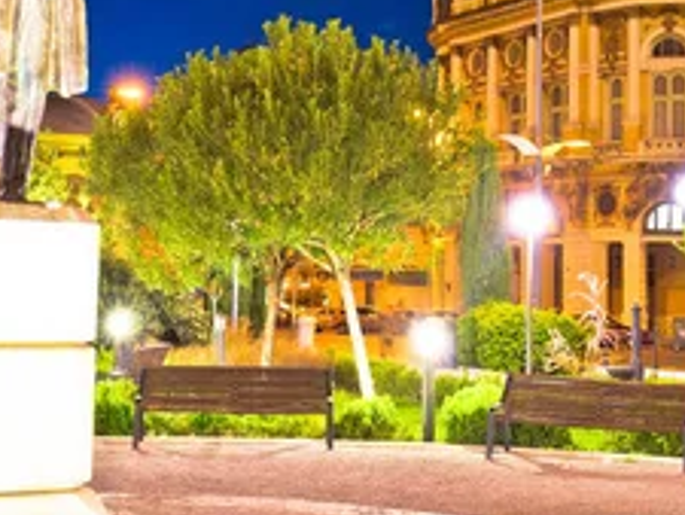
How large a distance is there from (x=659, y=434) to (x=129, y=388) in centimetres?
676

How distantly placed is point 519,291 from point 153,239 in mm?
34301

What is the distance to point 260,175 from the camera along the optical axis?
2068 cm

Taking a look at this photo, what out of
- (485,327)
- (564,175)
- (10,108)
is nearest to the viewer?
(10,108)

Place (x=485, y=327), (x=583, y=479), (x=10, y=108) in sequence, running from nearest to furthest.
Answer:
(x=10, y=108) → (x=583, y=479) → (x=485, y=327)

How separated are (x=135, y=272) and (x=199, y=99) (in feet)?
23.4

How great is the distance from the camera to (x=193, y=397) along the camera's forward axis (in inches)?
584

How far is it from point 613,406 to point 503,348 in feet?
40.2

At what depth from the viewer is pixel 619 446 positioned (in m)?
15.3

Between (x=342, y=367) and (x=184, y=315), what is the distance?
7.33 metres

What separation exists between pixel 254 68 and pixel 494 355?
751 centimetres

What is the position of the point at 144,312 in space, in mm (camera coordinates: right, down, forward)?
(-4232, 1158, 29977)

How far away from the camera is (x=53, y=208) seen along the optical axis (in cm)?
736

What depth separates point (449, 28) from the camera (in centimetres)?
6291

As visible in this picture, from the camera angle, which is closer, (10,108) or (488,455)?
(10,108)

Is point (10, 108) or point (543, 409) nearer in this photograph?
point (10, 108)

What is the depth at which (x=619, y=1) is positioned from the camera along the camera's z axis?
5444 cm

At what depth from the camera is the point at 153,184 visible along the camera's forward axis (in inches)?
944

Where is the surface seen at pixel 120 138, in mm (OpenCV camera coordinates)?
(-4866, -2612, 30442)

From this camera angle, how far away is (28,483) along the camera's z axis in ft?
23.4

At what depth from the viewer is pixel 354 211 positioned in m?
21.1

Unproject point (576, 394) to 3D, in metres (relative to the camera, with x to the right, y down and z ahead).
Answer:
(2.36, 1.37, 14.06)
